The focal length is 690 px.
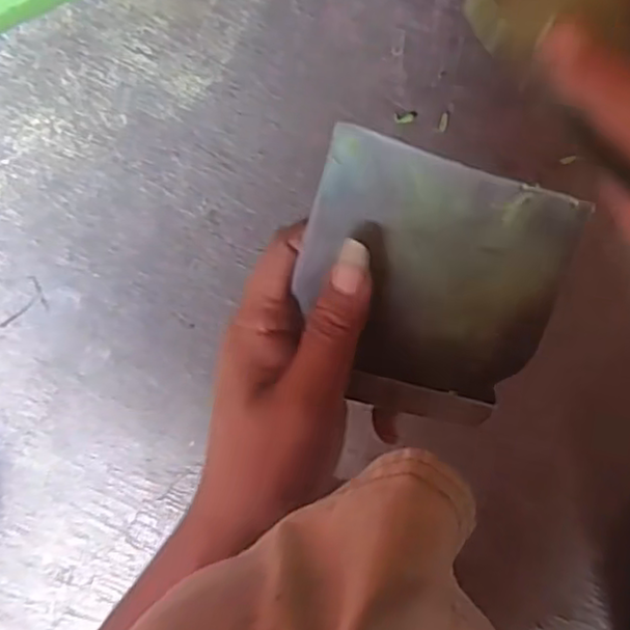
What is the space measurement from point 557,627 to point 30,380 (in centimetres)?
50.1

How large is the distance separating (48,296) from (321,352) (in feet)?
1.207

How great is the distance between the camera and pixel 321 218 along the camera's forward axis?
0.990 ft

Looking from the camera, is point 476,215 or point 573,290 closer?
point 476,215

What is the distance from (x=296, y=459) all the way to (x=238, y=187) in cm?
33.3

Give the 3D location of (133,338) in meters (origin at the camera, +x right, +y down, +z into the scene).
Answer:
(-0.144, 0.017, 0.600)

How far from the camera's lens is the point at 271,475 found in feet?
0.985

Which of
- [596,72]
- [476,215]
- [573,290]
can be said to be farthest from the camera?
[573,290]

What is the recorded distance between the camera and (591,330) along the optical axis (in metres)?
0.554

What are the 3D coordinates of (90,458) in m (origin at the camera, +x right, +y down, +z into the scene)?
(-0.179, 0.115, 0.615)

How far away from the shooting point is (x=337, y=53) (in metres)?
0.569

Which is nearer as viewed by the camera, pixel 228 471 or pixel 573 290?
pixel 228 471

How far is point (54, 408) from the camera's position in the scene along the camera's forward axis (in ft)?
2.009

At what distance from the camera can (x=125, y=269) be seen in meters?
0.594

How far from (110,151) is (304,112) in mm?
158

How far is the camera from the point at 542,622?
2.015ft

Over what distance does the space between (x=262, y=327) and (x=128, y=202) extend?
0.322 meters

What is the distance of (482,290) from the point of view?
12.09 inches

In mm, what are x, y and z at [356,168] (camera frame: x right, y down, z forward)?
(19, -64, 297)

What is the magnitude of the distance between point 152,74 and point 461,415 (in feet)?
1.310

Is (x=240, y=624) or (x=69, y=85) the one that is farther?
(x=69, y=85)

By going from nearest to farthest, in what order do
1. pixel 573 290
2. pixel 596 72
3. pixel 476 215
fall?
pixel 596 72 → pixel 476 215 → pixel 573 290

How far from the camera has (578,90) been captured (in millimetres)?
188
